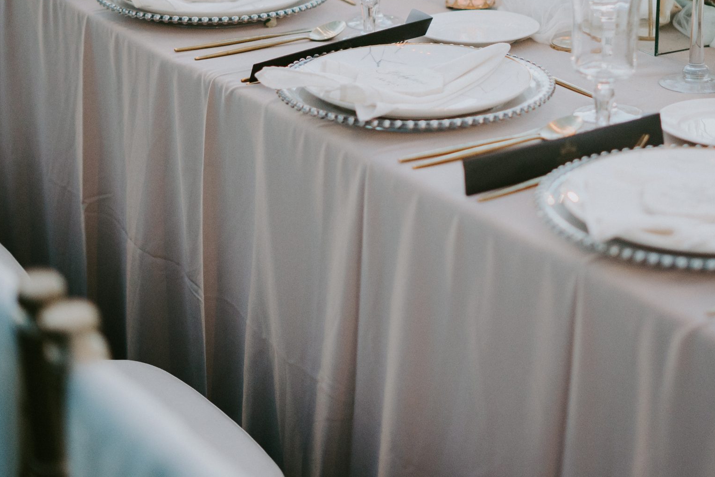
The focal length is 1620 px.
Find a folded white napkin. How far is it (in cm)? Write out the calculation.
Location: (391, 81)
Endpoints: (259, 81), (498, 67)
Apparent size = √((498 - 259)² + (81 - 67)²) = 239 px
True size ≈ 27.6 cm
Depth = focal length · true size / apparent size = 1620 · 27.6 / 239 = 187.1 cm
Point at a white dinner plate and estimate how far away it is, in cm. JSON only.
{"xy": [712, 169], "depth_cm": 165.6}
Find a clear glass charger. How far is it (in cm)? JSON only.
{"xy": [694, 259], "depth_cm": 150.2}
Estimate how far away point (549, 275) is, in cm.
158.3
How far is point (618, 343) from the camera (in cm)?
153.5
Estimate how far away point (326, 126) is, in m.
1.870
